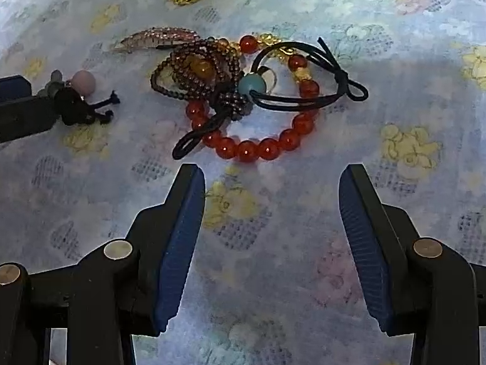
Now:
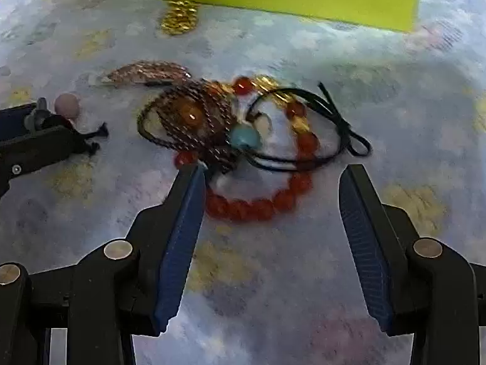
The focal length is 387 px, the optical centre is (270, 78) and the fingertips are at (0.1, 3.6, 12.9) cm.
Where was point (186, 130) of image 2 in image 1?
[198, 81]
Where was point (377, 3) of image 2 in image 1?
out of view
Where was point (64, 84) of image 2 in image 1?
[78, 54]
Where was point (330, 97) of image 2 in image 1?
[329, 50]
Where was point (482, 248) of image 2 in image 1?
[474, 180]
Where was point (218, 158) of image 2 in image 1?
[227, 104]
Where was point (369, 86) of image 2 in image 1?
[365, 41]
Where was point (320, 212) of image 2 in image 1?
[322, 150]
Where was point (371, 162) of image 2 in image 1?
[368, 105]
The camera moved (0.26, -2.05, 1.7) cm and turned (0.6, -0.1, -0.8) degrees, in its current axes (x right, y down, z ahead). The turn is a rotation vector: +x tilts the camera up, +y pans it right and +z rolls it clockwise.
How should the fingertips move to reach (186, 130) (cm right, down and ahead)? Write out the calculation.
Same point in image 1: (198, 81)
Lens distortion: small
Corrected for the turn = (198, 81) rotated by (-0.6, 0.1, 0.8) degrees = (199, 84)
Disparity in y = 84 - 130 = -46 px
Pixels from centre = 84 - 78 = 6 px
Depth = (focal length · move down - pixels from centre · move ahead) / disparity = (387 · (-2.05) - 6 · 1.7) / (-46) = (-793.35 - 10.2) / (-46) = -803.55 / (-46) = 17.5 cm
Right of the camera = (x - centre x) · depth / focal length = (186 - 270) · 17.5 / 387 = -3.8 cm
Down from the camera = (y - centre y) · depth / focal length = (130 - 78) · 17.5 / 387 = 2.4 cm
From the fingertips = (right, down, depth) - fingertips = (-3.8, 2.4, 17.5) - (0.1, 3.6, 12.9) = (-3.9, -1.2, 4.6) cm
Between the fingers? no
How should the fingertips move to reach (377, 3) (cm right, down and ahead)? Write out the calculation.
Same point in image 1: out of view, so can't triangulate
Estimated depth ≈ 19.5 cm
Right of the camera ≈ 5.7 cm
Down from the camera ≈ -3.9 cm
From the fingertips = (right, down, depth) - fingertips = (5.7, -3.9, 19.5) - (0.1, 3.6, 12.9) = (5.6, -7.5, 6.6) cm
Between the fingers? no
